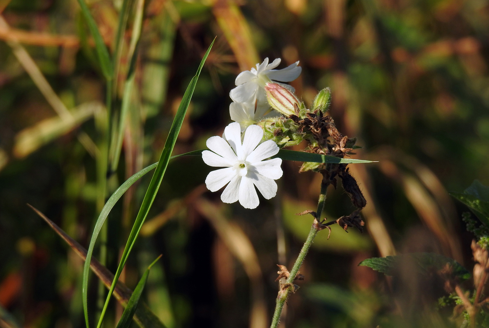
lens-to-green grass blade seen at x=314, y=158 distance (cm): 17
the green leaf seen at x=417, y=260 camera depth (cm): 17
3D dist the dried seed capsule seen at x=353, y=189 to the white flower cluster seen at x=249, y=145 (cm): 4
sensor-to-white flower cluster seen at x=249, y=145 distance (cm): 17
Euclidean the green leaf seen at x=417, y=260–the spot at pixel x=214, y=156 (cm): 8
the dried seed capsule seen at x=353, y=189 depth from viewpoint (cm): 17
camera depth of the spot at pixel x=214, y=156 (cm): 17
